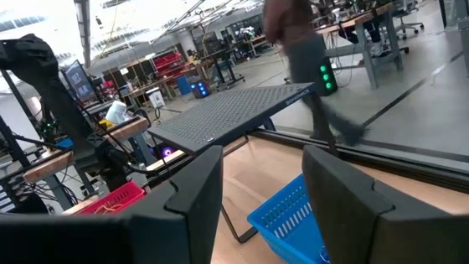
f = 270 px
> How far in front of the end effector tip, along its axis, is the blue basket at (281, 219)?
The blue basket at (281, 219) is 18.8 cm ahead.
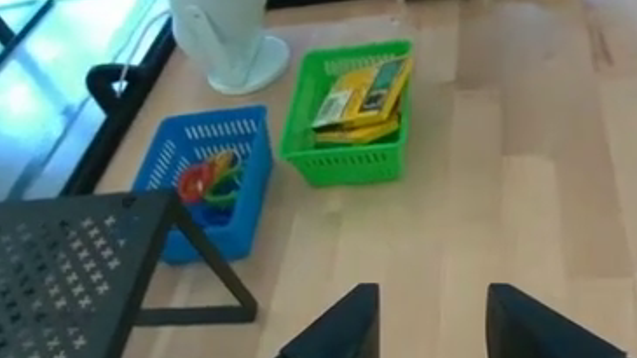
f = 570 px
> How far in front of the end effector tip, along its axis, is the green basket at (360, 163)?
The green basket at (360, 163) is 39.2 cm ahead.
